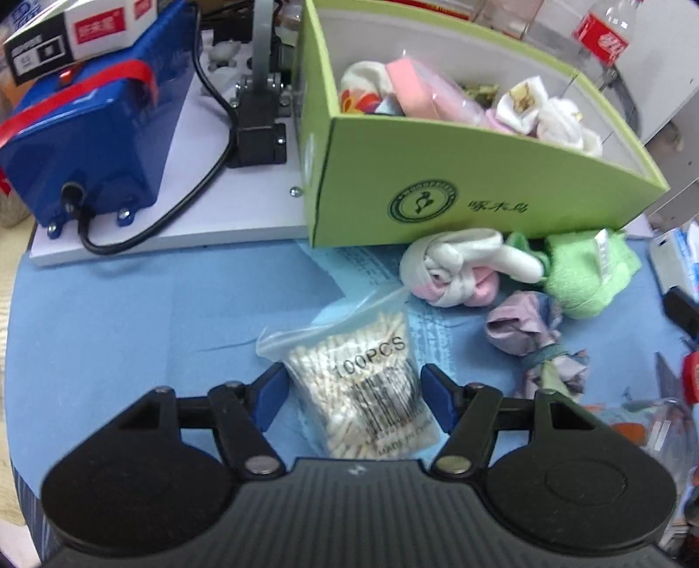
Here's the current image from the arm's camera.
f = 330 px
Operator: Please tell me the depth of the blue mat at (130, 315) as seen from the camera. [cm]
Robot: about 15.4 cm
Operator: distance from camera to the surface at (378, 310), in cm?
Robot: about 15.9 cm
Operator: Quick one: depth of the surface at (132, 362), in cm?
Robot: about 14.5 cm
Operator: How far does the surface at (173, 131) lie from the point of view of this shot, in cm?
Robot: about 18.8 cm
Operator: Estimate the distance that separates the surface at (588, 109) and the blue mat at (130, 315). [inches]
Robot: about 16.5 in
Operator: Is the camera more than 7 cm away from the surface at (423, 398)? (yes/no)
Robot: yes
